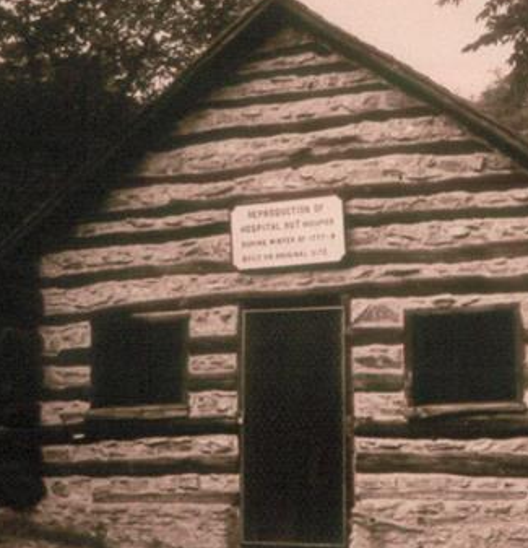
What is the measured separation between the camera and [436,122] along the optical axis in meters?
10.2

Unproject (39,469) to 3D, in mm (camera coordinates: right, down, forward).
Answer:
(-2374, 2066, 11736)

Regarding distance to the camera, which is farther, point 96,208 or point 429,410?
point 96,208

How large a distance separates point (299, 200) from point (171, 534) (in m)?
3.52

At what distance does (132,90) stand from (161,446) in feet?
47.9

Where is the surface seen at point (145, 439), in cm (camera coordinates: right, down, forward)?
(-120, 168, 1111)

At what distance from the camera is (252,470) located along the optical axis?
10.7 meters

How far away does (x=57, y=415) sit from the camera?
11.7 metres

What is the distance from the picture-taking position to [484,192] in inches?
392

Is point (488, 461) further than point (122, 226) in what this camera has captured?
No

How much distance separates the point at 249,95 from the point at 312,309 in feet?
7.78

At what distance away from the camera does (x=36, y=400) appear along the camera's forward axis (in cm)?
1184

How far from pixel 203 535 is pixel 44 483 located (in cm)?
201

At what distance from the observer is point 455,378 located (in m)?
11.8

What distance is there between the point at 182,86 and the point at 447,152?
290 centimetres

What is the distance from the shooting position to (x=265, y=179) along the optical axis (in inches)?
428

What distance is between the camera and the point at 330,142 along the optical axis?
10.6m

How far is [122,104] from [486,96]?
2639cm

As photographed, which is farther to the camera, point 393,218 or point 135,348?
point 135,348

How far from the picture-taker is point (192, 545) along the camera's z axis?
35.1ft

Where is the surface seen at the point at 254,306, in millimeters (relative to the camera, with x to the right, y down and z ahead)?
(-95, 321, 10774)
